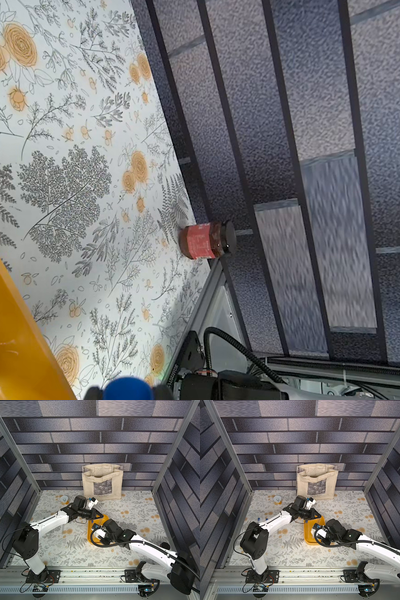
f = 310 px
A string stretched from the dark lid near (229, 238) to pixel (347, 81) would measure 27.9 cm.
A string stretched from pixel (356, 31) to pixel (41, 70) would measure 44.0 cm.
A string stretched from pixel (164, 174) to pixel (146, 351) would measure 26.8 cm.
A string stretched from pixel (246, 108) to pixel (246, 65) would measure 6.5 cm.
Along the camera's viewing axis, the dark lid near (229, 238) is 52.1 cm out.
Of pixel (146, 351) and pixel (347, 81), the one with the larger depth is pixel (347, 81).
